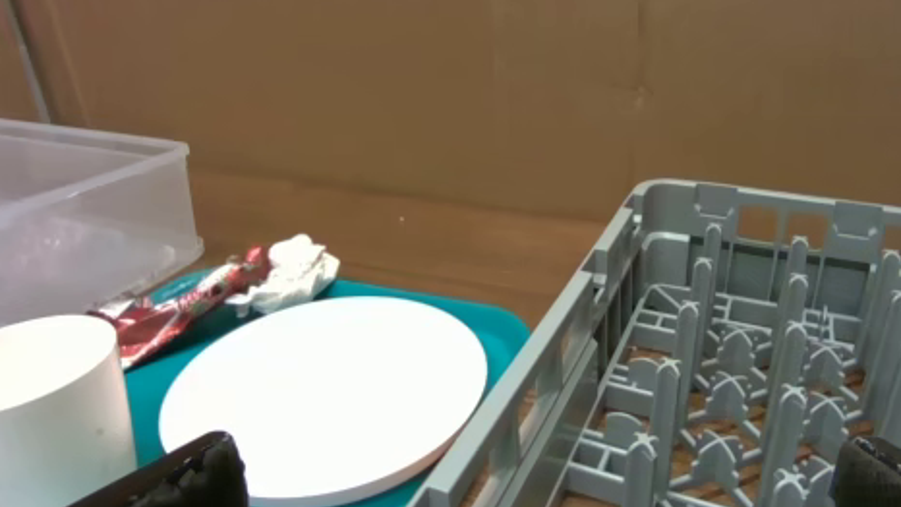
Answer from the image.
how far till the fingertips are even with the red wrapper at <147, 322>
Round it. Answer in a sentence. Only counting the approach direction, the red wrapper at <147, 322> is forward of the fingertip plane by 0.30 m.
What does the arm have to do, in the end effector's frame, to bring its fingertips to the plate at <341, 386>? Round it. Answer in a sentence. Measured from the fingertips in the gripper's own frame, the plate at <341, 386> lies 0.13 m to the left, 0.18 m down and 0.26 m forward.
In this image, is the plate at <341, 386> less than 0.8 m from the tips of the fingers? yep
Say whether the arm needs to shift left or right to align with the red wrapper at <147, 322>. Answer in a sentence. Horizontally, the red wrapper at <147, 322> is offset from the gripper to the left.
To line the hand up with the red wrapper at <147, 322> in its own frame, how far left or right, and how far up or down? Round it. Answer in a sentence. The in-plane displacement from the gripper axis to the red wrapper at <147, 322> amounts to 0.27 m to the left and 0.16 m down.
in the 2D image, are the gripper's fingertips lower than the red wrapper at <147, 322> Yep.
